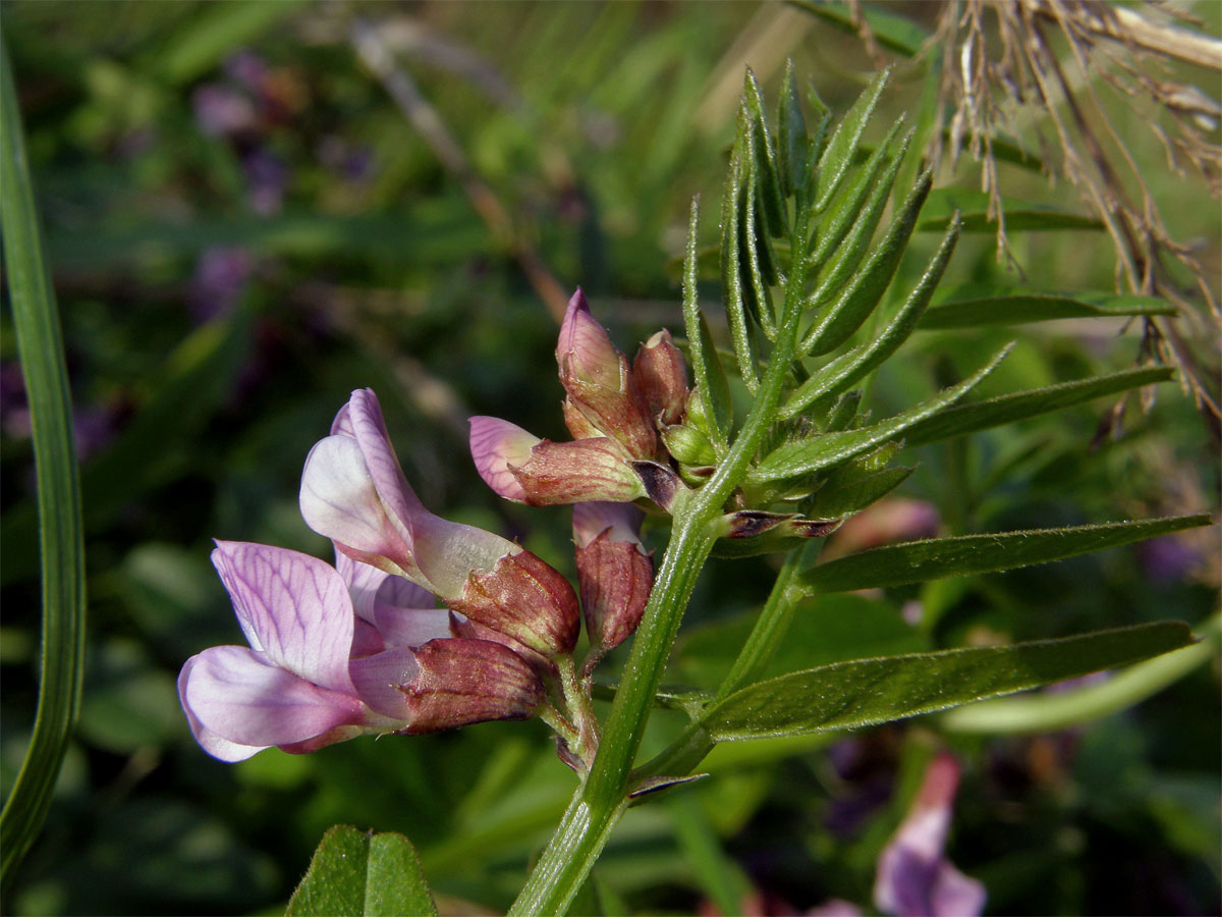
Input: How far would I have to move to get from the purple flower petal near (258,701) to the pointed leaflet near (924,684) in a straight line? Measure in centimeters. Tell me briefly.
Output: Around 2.5 cm, point to point.
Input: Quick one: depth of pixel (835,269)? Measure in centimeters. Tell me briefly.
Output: It's about 6.1 cm away.
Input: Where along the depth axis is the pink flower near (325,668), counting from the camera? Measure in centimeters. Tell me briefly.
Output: 6.3 cm.
